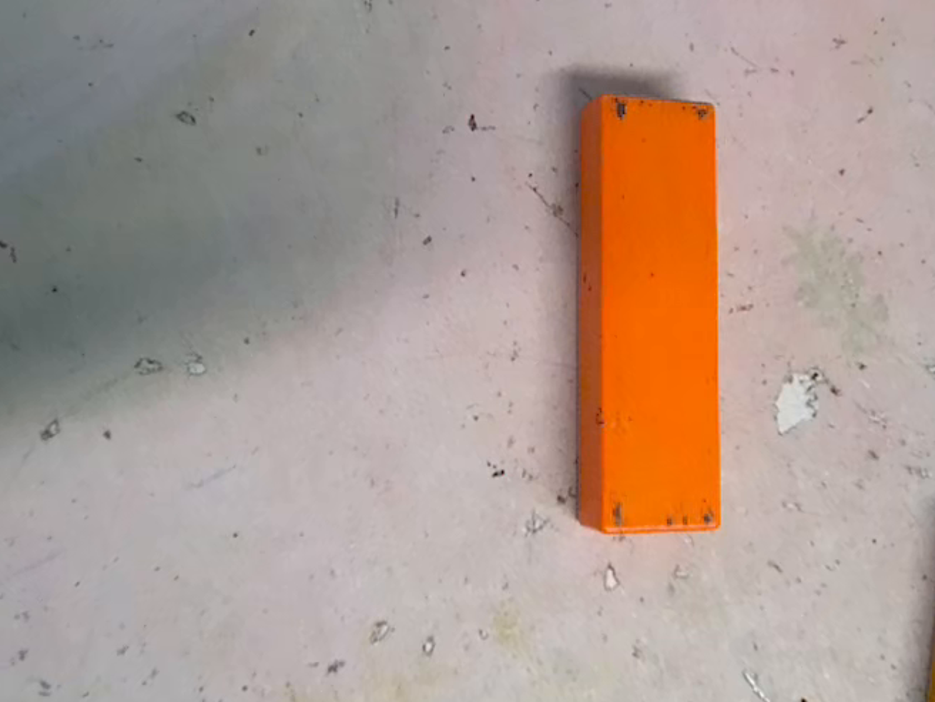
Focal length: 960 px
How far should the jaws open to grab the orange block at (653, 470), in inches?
Roughly 1.2 inches.
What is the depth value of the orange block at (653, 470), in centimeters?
The depth is 20.5 centimeters.
